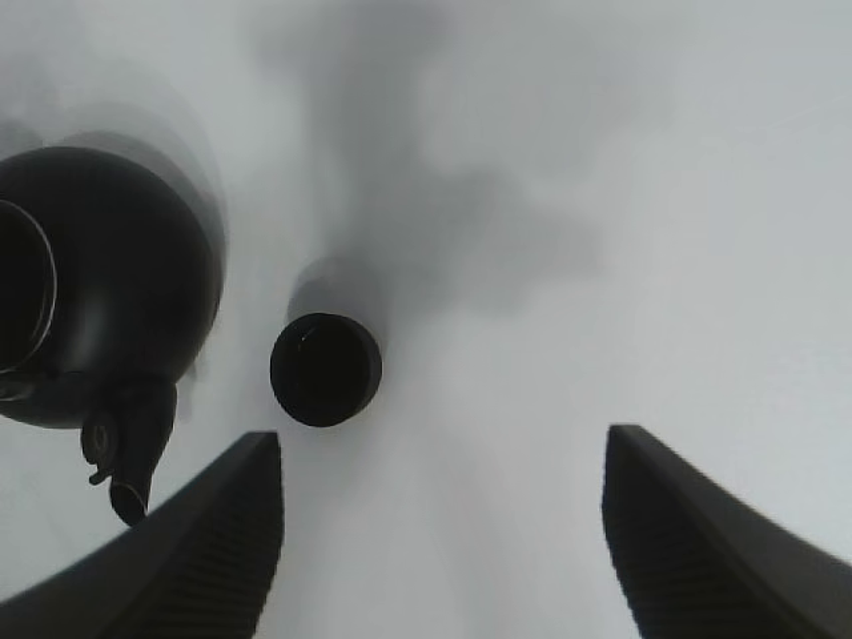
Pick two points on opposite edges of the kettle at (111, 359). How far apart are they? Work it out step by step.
Real span ≈ 15.1 cm
Edge pixels: (111, 155), (111, 501)
Span in pixels = 501 − 155 = 346 px
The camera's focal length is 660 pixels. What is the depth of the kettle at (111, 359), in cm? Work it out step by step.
Depth = focal length × real span ÷ span in pixels = 660 × 15.1 ÷ 346 = 28.8 cm
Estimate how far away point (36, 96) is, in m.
0.383
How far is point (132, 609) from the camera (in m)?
0.067
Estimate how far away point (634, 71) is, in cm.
28.4
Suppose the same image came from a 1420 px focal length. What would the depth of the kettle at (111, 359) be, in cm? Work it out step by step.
Depth = focal length × real span ÷ span in pixels = 1420 × 15.1 ÷ 346 = 62.0 cm
